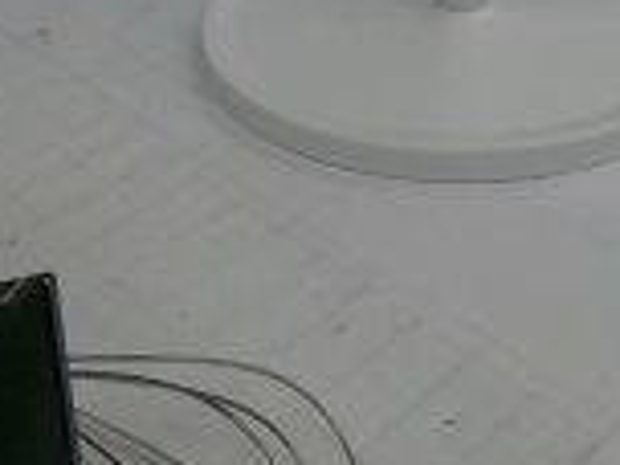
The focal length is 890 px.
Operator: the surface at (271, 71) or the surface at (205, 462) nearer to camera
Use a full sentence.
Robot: Weighing the surface at (271, 71) against the surface at (205, 462) for camera distance, the nearer is the surface at (205, 462).
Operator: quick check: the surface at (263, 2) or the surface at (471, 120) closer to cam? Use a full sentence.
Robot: From the camera's viewpoint, the closer of the surface at (263, 2) and the surface at (471, 120) is the surface at (471, 120).
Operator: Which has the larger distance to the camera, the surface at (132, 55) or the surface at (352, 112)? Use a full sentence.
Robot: Of the surface at (132, 55) and the surface at (352, 112), the one farther from the camera is the surface at (132, 55).
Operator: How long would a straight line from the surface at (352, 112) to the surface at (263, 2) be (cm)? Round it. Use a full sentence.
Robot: The 3D distance between the surface at (352, 112) and the surface at (263, 2) comes to 10cm.
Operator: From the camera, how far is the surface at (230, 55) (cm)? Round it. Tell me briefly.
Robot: The depth of the surface at (230, 55) is 34cm.
